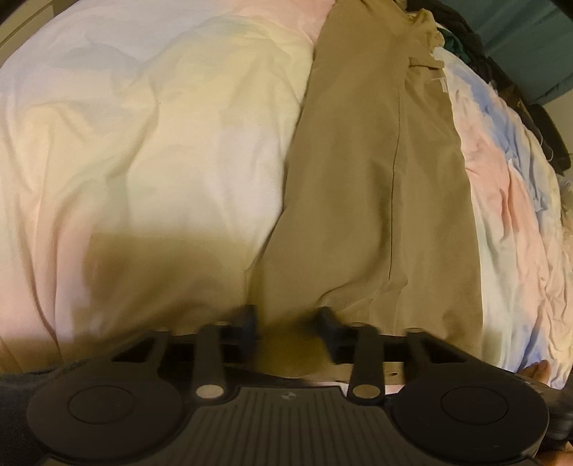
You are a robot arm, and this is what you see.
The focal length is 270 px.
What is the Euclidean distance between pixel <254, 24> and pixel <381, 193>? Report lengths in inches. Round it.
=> 8 inches
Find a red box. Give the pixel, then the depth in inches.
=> red box not visible
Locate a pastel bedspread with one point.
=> <161, 143>
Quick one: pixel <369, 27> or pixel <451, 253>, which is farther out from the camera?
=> pixel <369, 27>
